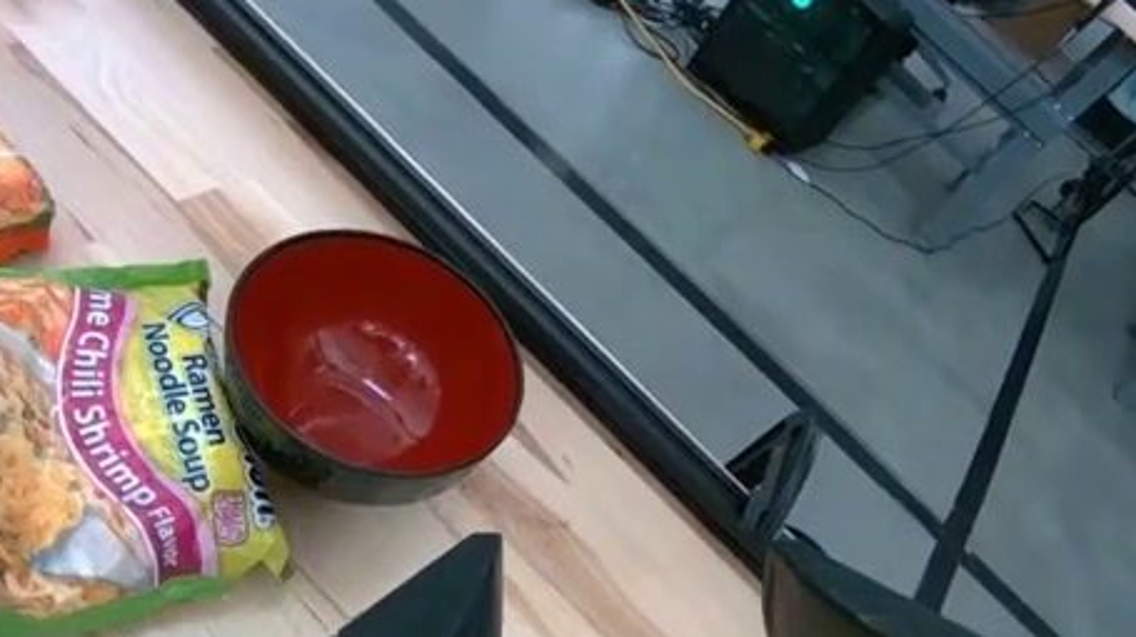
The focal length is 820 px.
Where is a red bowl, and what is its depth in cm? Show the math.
Position in the image: (370, 358)
Edges: (225, 367), (523, 367)
Size in pixels = 523 − 225 = 298 px
Actual size ≈ 11.6 cm
Distance from the camera = focal length × actual size / size in pixels = 820 × 11.6 / 298 = 31.9 cm
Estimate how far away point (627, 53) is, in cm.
264.6
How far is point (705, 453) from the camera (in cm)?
43.9
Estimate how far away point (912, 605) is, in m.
0.082
